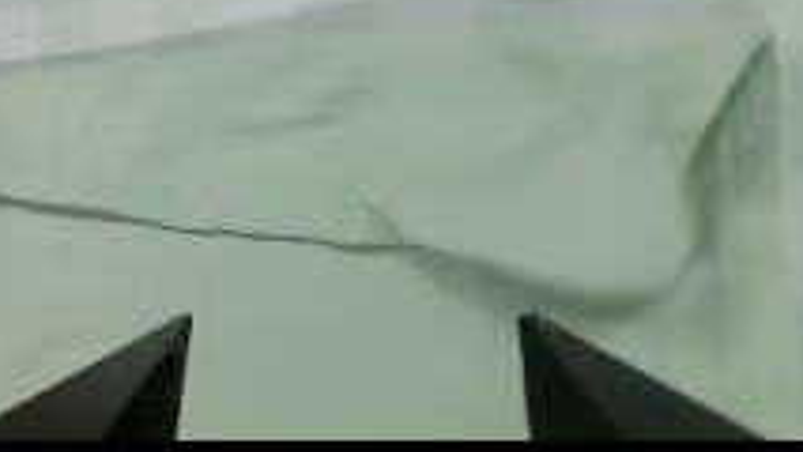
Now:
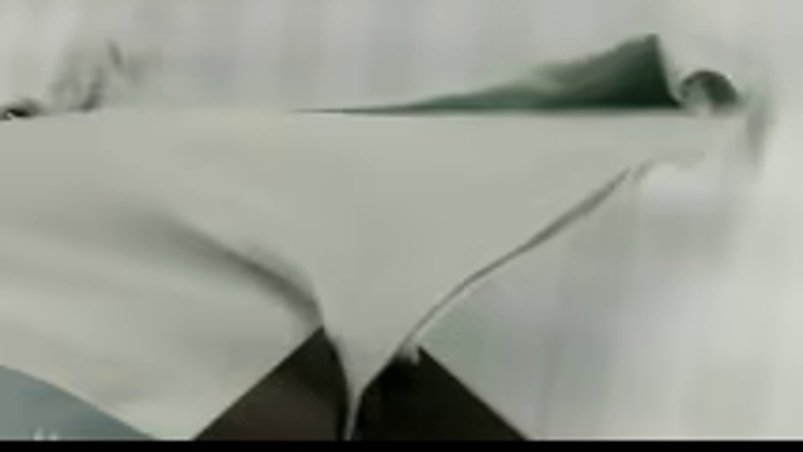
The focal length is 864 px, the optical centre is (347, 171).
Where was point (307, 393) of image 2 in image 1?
on the gripper
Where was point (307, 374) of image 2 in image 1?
on the gripper
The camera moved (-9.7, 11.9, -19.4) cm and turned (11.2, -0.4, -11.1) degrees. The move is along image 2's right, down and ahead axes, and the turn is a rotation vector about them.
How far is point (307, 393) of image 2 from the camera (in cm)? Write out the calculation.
Same point in image 1: it moves with the camera, so can't triangulate
Estimated depth ≈ 14.9 cm
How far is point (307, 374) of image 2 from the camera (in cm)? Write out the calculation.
Same point in image 1: it moves with the camera, so can't triangulate
Estimated depth ≈ 15.7 cm
